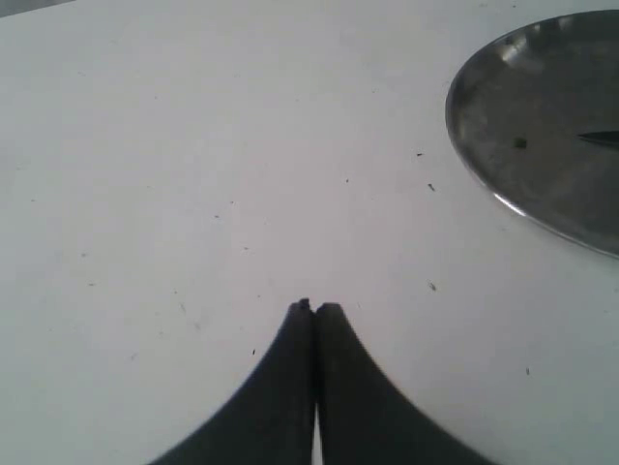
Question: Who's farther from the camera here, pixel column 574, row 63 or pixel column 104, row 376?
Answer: pixel column 574, row 63

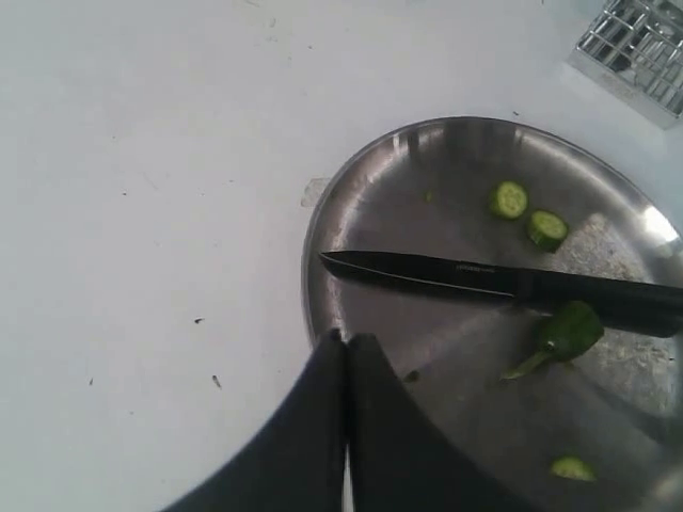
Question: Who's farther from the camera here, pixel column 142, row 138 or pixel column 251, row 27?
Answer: pixel column 251, row 27

